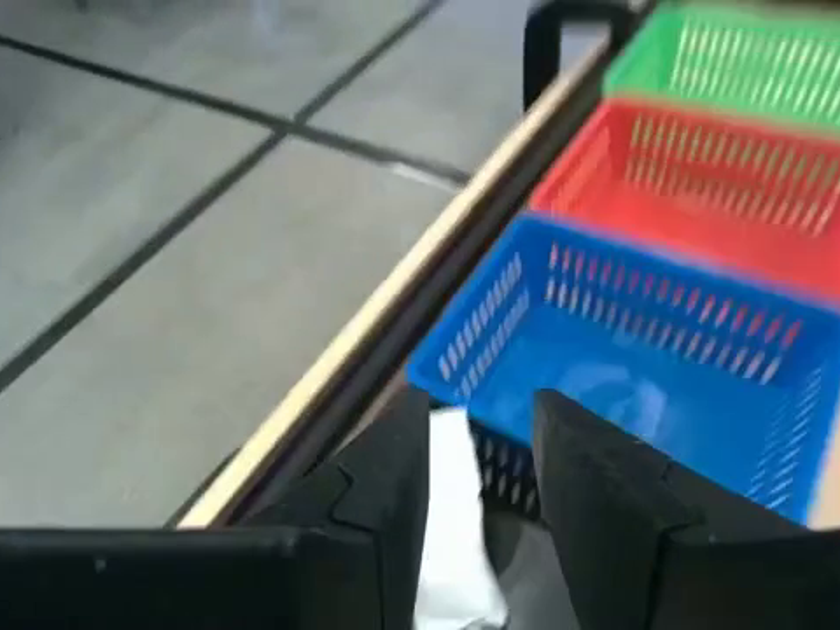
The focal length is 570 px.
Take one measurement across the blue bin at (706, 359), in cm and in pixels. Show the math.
Real size ≈ 15.4 cm
Edge pixels: (445, 312), (831, 427)
Size in pixels = √((831 − 445)² + (427 − 312)²) = 403 px
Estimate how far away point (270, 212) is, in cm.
179.0
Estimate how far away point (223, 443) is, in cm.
131.9
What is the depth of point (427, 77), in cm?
213.0
